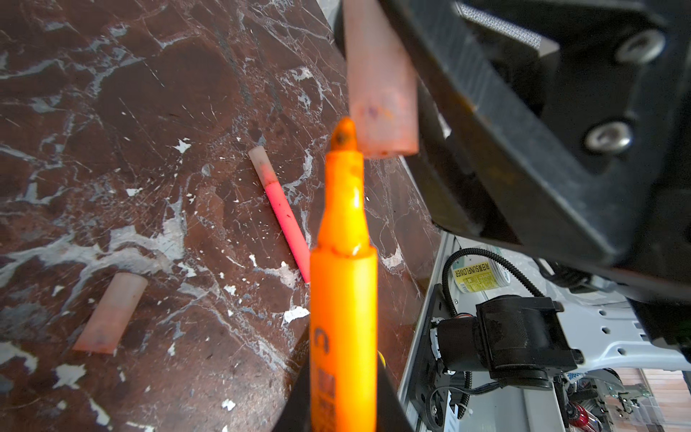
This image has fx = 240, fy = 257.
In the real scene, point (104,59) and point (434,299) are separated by 45.4 cm, point to point.
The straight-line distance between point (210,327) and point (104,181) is 10.7 cm.
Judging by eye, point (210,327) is 16.3 cm from the camera.
